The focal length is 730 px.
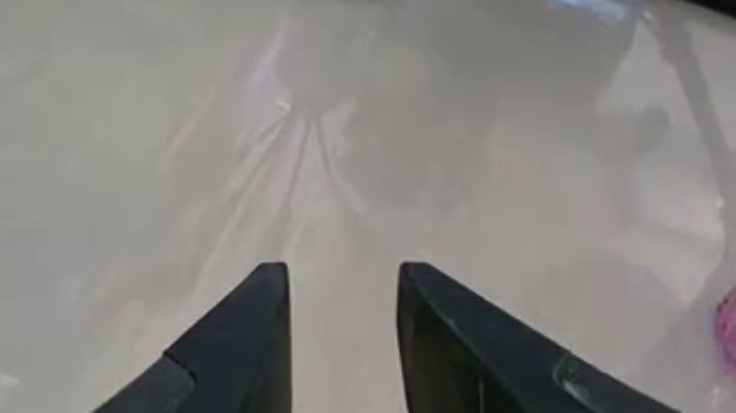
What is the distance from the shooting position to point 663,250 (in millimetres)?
369

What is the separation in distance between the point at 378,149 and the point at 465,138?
5.8 centimetres

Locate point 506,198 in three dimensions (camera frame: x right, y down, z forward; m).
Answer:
(0.065, -0.004, 0.360)

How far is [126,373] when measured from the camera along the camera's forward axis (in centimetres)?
21.9

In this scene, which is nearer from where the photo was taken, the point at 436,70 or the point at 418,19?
the point at 436,70

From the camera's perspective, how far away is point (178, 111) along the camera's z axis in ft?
1.081

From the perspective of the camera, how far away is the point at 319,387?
24.0cm

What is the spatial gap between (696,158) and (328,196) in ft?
0.835

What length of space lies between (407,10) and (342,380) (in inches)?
12.66

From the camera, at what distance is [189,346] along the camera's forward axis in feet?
0.252

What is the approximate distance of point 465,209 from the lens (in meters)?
0.342

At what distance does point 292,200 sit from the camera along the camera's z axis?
1.010 feet

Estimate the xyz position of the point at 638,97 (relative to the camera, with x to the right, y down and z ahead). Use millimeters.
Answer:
(177, -73, 504)

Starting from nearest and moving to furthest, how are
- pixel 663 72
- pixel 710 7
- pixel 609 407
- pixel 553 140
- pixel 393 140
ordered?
1. pixel 609 407
2. pixel 393 140
3. pixel 553 140
4. pixel 663 72
5. pixel 710 7

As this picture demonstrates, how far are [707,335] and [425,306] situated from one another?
27.6 cm

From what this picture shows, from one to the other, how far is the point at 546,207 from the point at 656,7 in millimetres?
392

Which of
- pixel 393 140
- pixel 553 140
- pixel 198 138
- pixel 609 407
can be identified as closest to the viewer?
pixel 609 407

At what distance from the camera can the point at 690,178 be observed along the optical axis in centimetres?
43.4

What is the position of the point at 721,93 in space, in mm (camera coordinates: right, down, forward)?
(251, -82, 552)

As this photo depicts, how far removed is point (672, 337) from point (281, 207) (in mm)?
170

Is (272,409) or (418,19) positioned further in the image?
(418,19)

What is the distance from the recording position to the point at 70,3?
14.73 inches

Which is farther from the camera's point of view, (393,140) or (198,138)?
(393,140)
